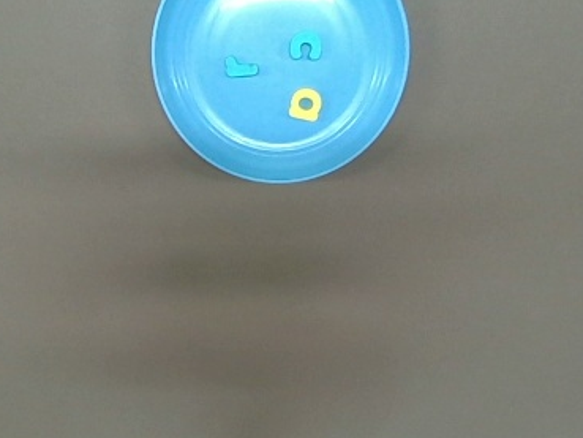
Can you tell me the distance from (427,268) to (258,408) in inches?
8.37

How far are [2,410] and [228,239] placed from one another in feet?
0.968

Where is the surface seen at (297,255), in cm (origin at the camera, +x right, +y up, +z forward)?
(0.5, -3.3, 55.1)

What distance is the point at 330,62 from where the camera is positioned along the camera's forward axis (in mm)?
497

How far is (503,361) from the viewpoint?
59.3 cm

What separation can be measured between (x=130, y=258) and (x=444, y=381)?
1.050 feet

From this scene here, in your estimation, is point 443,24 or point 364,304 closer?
point 443,24

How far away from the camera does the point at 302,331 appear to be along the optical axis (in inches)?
22.59

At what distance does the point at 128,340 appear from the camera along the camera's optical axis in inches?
22.39

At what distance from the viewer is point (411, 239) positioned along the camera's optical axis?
1.810 feet

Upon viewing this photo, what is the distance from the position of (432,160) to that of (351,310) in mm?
153

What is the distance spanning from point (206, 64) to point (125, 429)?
0.367 m

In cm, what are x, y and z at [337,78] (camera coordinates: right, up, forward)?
(3.6, 11.3, 50.0)

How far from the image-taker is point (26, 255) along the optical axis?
538 mm

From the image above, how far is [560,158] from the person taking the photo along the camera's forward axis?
1.758 ft

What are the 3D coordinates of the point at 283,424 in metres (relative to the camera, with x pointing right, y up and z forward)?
(-0.008, -0.204, 0.604)

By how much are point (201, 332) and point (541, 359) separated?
0.321 metres

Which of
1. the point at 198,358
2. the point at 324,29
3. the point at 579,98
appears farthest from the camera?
the point at 198,358

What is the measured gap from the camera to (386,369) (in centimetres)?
59.0

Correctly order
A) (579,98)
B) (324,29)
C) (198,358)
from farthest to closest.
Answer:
(198,358) → (579,98) → (324,29)

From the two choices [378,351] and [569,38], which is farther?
[378,351]

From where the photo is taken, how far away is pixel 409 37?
49.9 centimetres

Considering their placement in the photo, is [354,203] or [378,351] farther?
[378,351]
